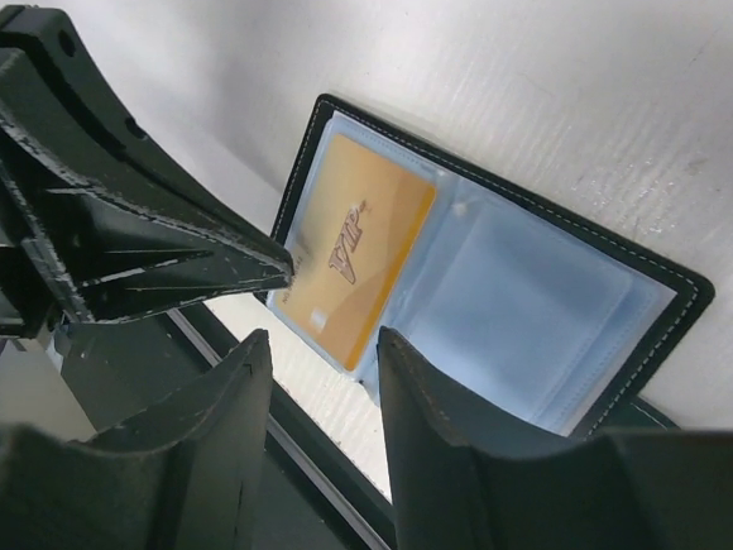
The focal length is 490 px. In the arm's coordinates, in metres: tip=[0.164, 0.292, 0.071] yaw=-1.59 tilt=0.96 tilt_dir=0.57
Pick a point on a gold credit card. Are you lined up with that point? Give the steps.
Gold credit card: pixel (369, 205)
Going straight down, the gripper lands at: (412, 311)
Offset right in the image ~ -0.019 m
Offset up in the image ~ 0.041 m
Image right, in the arm's axes = (cos(yaw), sin(yaw)) = (cos(-1.59), sin(-1.59)) = (-0.019, -1.000)
Image up, in the arm's axes = (-sin(yaw), cos(yaw)) = (1.000, -0.019)
Move = offset right * image right + offset up * image up = -0.019 * (-0.019, -1.000) + 0.041 * (1.000, -0.019) = (0.041, 0.018) m
Target = tip + move = (0.164, 0.292) + (0.041, 0.018) = (0.205, 0.310) m
Length of the move = sqrt(0.041**2 + 0.018**2) = 0.045 m
Lined up (within 0.02 m)? 0.045 >= 0.02, so no
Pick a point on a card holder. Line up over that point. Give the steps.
Card holder: pixel (551, 315)
Going straight down, the gripper lands at: (412, 311)
Offset right in the image ~ 0.051 m
Offset up in the image ~ 0.005 m
Image right, in the arm's axes = (cos(yaw), sin(yaw)) = (cos(-1.59), sin(-1.59)) = (-0.019, -1.000)
Image up, in the arm's axes = (-sin(yaw), cos(yaw)) = (1.000, -0.019)
Move = offset right * image right + offset up * image up = 0.051 * (-0.019, -1.000) + 0.005 * (1.000, -0.019) = (0.004, -0.051) m
Target = tip + move = (0.164, 0.292) + (0.004, -0.051) = (0.168, 0.241) m
Length of the move = sqrt(0.004**2 + (-0.051)**2) = 0.051 m
Lined up before the move (within 0.02 m)? 0.051 >= 0.02, so no
